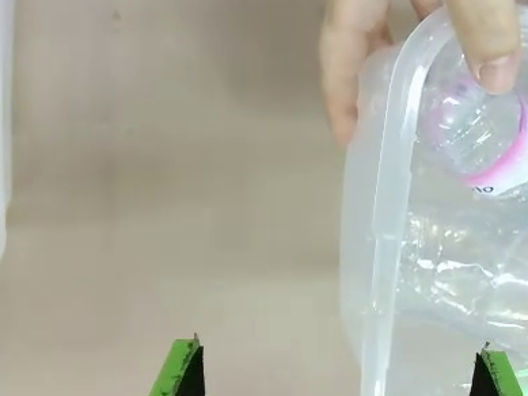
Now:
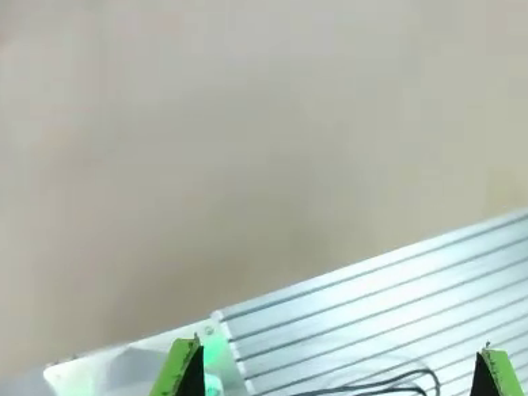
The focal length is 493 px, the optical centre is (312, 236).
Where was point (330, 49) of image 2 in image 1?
[300, 300]
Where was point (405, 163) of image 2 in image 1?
[331, 383]
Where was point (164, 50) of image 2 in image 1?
[164, 276]
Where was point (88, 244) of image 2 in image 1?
out of view
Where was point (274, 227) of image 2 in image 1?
out of view
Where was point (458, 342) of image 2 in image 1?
out of view
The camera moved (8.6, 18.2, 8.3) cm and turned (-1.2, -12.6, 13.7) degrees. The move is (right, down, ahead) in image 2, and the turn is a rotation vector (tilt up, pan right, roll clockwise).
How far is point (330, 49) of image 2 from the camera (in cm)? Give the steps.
Same point in image 1: (300, 300)
Lens distortion: too large to triangulate
Estimated depth ≈ 36.0 cm
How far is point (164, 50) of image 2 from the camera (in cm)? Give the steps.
Same point in image 1: (164, 276)
Lens distortion: too large to triangulate
Estimated depth ≈ 34.0 cm
